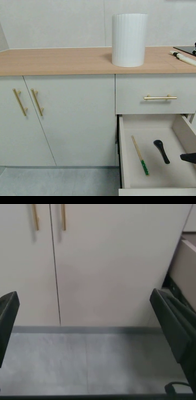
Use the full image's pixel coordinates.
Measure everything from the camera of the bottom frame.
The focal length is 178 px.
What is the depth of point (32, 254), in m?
0.606
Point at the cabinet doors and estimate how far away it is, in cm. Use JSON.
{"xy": [105, 253], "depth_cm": 60.3}
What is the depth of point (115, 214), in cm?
51.9
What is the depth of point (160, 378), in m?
0.770
